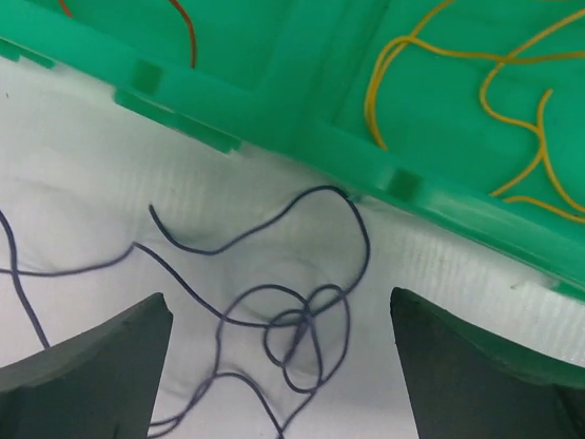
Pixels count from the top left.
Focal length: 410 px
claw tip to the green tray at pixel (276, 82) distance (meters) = 0.080
